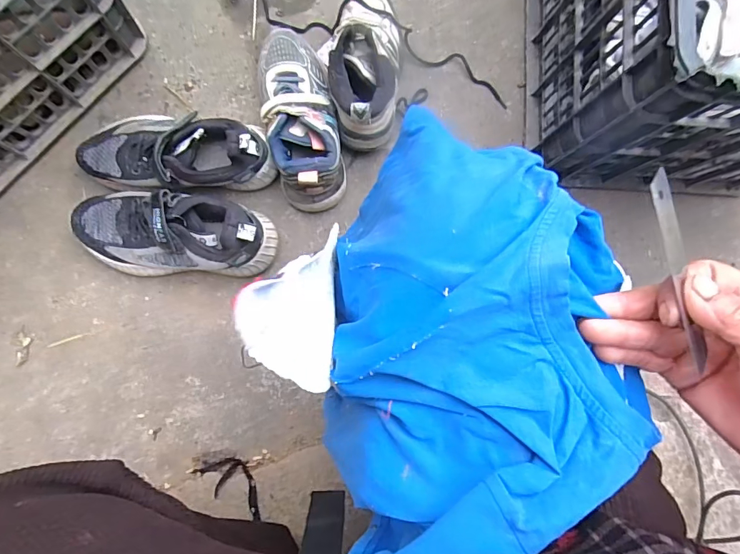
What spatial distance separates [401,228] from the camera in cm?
24.9

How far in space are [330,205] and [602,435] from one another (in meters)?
0.41

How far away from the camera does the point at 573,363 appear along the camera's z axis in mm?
230

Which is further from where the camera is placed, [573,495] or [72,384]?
[72,384]

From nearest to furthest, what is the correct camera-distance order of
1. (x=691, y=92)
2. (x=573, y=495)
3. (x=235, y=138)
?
(x=573, y=495)
(x=691, y=92)
(x=235, y=138)

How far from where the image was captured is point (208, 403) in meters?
0.54

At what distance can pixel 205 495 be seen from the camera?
0.52m

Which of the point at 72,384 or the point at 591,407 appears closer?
the point at 591,407

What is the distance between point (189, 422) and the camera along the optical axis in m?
0.54

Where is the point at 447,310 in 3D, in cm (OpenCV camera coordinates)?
(3.8, 1.6, 21.4)

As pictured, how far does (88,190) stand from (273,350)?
0.46 meters

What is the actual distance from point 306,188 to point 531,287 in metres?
0.36

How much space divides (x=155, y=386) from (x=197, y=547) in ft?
1.03

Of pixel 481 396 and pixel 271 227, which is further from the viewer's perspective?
pixel 271 227

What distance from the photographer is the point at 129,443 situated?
0.53 m

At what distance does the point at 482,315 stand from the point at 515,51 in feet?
1.73

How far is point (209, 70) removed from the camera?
56.9 cm

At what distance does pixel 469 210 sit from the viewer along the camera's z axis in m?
0.24

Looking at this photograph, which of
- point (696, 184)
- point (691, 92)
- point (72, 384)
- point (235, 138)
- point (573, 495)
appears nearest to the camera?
point (573, 495)

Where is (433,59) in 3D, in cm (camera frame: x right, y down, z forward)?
(8.7, -29.8, 59.0)

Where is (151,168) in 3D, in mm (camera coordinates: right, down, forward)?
(-252, -125, 498)

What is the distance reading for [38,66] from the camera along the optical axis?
45.6 centimetres

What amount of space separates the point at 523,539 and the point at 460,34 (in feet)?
2.01
